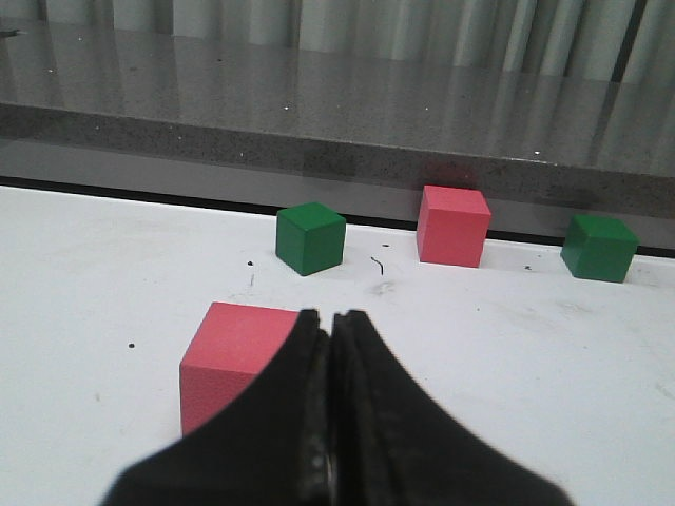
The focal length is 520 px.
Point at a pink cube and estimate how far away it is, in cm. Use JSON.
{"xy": [456, 215], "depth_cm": 49.6}
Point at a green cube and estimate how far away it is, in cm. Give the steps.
Location: (310, 229)
Edge pixels: (311, 202), (311, 273)
Span in pixels = 273 − 202 = 71 px
Actual span ≈ 6.9 cm
Distance = focal length × actual span / span in pixels = 520 × 6.9 / 71 = 50.5 cm
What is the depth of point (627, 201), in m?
0.552
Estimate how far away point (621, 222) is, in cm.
53.0
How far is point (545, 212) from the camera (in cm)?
56.6
